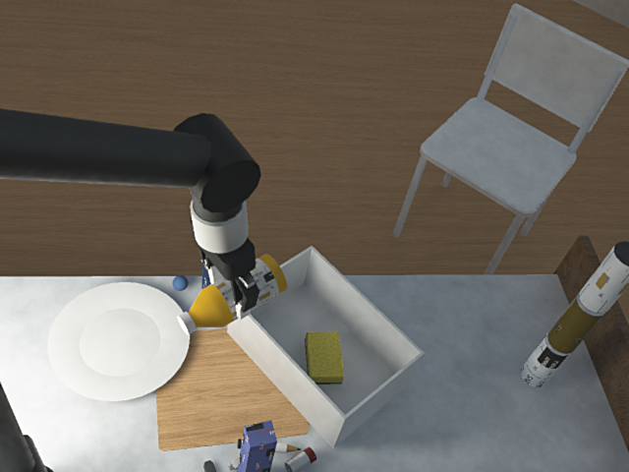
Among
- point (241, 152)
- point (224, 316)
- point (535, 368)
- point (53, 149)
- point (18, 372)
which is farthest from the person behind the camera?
point (535, 368)

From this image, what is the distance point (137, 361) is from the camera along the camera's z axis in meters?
1.282

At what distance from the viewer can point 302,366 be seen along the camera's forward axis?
52.18 inches

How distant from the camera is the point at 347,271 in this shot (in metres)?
2.588

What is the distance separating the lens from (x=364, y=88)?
3.296m

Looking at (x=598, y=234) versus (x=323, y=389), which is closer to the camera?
(x=323, y=389)

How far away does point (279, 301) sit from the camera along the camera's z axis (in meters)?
1.411

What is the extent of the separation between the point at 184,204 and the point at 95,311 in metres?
1.379

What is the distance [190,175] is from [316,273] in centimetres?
67.7

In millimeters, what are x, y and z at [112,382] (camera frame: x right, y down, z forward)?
(-358, 259, 1245)

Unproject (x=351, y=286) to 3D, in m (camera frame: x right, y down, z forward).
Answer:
(0.069, 0.095, 1.315)

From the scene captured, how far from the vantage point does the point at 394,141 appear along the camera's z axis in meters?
3.088

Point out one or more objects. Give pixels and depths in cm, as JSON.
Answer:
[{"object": "bottle", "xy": [221, 299], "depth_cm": 98.3}, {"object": "plate", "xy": [117, 341], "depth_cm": 130.1}]

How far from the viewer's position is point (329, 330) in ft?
4.541

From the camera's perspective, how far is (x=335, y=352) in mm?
1323

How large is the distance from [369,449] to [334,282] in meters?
0.314

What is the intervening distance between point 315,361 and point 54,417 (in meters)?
0.466

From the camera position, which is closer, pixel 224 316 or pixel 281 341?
pixel 224 316
